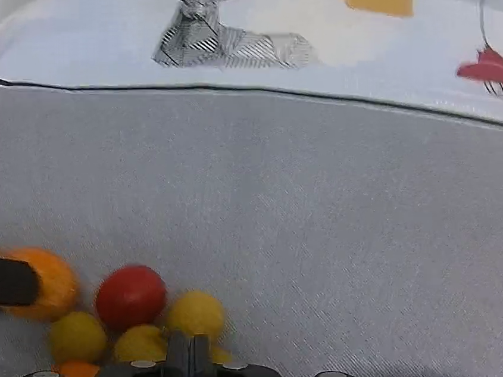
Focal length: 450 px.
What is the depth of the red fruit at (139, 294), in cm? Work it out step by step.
True size ≈ 3.4 cm
Edge pixels: (95, 310), (165, 285)
Size in the image = √((165 − 95)² + (310 − 285)²) = 74 px
Depth = focal length × true size / size in the image = 450 × 3.4 / 74 = 20.7 cm
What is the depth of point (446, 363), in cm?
17.6
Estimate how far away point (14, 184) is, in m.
0.264
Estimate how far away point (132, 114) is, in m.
0.286
